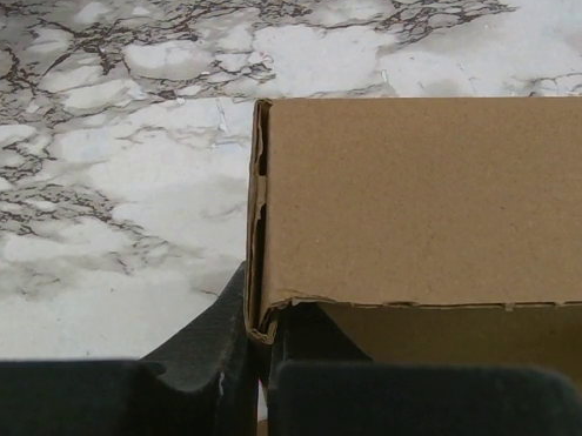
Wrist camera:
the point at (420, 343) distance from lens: 17 centimetres
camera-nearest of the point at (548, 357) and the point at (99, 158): The point at (548, 357)
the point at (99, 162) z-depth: 21 centimetres
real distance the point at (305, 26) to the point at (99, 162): 11 centimetres
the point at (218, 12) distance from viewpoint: 24 centimetres
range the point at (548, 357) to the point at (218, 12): 20 centimetres
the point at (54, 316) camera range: 18 centimetres
